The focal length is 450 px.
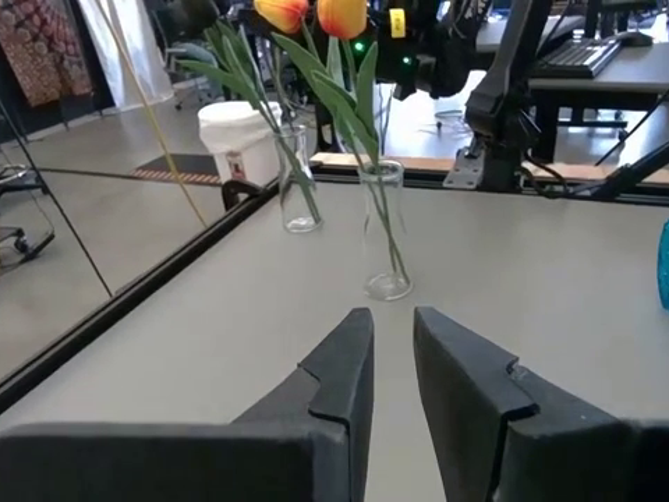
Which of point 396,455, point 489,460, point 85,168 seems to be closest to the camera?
point 489,460

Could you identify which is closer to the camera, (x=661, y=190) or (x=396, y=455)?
(x=396, y=455)

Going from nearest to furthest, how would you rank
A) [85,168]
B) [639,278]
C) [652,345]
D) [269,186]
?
[652,345], [639,278], [269,186], [85,168]

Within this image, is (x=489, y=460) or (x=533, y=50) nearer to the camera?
(x=489, y=460)

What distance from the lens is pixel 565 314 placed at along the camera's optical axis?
434 mm

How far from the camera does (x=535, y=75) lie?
3.491 ft

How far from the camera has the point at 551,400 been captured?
0.202 feet

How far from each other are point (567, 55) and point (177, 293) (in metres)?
1.112

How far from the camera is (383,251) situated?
48.7 centimetres

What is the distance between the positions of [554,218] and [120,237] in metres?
2.528

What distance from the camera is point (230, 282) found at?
55.6cm

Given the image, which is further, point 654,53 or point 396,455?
point 654,53

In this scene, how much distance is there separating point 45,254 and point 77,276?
0.425 m

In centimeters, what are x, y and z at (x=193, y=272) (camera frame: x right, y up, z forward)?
(-18.1, -2.8, 58.6)

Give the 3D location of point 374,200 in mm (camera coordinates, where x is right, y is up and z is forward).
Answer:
(40, 51, 454)

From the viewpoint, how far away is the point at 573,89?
0.996 meters

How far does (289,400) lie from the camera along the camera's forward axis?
0.064 m

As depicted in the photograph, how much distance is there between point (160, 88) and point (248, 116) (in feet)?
12.967

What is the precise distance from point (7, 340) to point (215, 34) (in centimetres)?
194.8

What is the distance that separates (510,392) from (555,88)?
113.7 centimetres

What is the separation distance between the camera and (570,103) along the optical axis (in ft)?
3.345

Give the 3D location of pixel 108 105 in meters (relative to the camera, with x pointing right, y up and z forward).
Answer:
(-2.603, 1.675, 5.254)

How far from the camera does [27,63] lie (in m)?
4.442
